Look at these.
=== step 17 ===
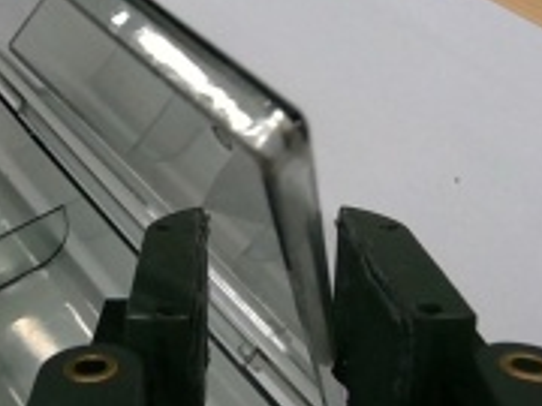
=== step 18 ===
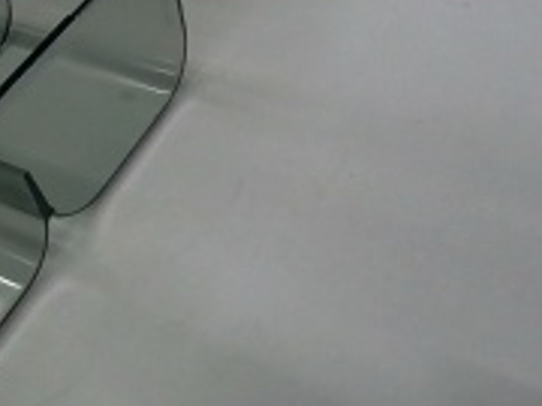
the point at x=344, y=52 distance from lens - 175 millimeters
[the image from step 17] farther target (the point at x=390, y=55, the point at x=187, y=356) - the point at x=390, y=55
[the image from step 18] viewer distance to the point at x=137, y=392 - 124 millimeters
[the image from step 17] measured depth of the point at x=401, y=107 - 319 millimeters
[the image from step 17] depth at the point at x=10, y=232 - 236 millimeters
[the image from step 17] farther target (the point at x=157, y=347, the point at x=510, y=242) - the point at x=510, y=242
